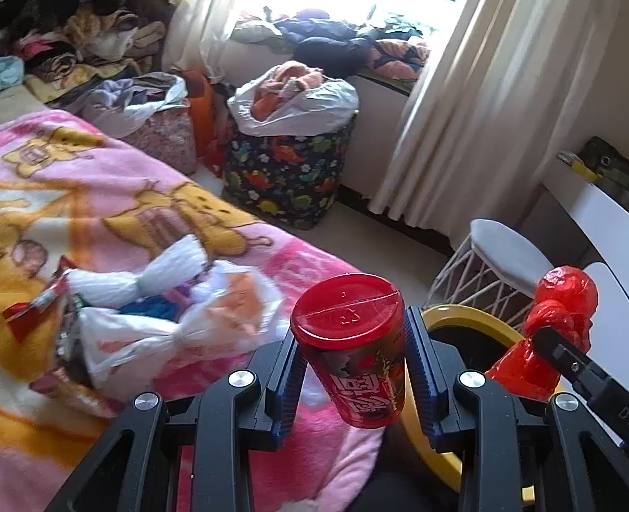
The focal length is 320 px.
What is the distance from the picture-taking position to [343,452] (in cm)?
24.8

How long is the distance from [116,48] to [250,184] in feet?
3.420

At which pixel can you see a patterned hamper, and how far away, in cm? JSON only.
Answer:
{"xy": [290, 173], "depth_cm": 119.7}

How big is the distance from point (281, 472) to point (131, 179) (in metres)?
0.433

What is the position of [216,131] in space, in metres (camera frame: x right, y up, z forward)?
(-0.550, 0.668, 1.604)

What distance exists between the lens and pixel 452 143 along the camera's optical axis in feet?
3.915

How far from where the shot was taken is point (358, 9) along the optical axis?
1.703 meters

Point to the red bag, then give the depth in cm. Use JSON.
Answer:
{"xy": [556, 324], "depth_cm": 16.0}

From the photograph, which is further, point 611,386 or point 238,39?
point 238,39

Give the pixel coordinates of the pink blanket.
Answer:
(41, 203)

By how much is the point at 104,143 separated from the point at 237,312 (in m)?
0.545

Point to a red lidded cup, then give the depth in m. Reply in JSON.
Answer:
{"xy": [353, 344], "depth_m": 0.092}

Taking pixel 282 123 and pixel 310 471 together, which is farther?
pixel 282 123

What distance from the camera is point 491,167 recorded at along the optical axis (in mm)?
1190

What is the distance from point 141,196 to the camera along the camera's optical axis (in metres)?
0.405

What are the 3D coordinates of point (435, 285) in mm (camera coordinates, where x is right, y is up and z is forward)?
(409, -105, 1039)

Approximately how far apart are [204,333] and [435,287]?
0.969 meters

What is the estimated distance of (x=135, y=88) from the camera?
3.538 feet

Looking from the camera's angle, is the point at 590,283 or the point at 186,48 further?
the point at 186,48

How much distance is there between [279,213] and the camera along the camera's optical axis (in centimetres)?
132.8

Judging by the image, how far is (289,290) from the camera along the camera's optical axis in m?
0.382

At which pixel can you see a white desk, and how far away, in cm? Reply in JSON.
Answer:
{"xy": [613, 245], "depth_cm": 56.0}
